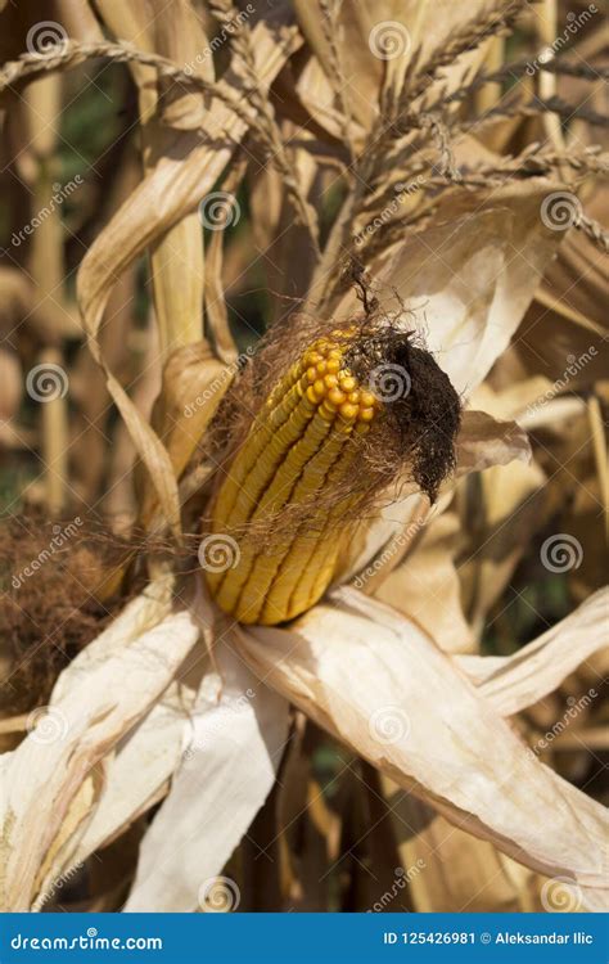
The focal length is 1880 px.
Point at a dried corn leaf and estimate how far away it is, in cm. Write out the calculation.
Position in the image: (158, 219)
Edges: (170, 523), (262, 22)
Size in the image = √((262 - 170)² + (523 - 22)²) = 509 px
Real size ≈ 27.5 cm
Depth = focal length · real size / size in the image = 1880 · 27.5 / 509 = 101.6 cm
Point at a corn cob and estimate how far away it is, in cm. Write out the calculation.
Position in the image: (291, 477)
Edges: (252, 621), (337, 333)
Size in the image = √((337 - 252)² + (621 - 333)²) = 300 px
Real size ≈ 14.7 cm
Depth = focal length · real size / size in the image = 1880 · 14.7 / 300 = 92.1 cm
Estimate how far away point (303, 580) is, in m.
0.977
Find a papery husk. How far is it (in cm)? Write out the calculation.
Position in the image: (212, 787)
Edges: (161, 910), (256, 679)
Size in the image = √((256 - 161)² + (910 - 679)²) = 250 px
Real size ≈ 13.3 cm
Depth = focal length · real size / size in the image = 1880 · 13.3 / 250 = 100.0 cm
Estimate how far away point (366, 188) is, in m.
1.001
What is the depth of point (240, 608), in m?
1.003
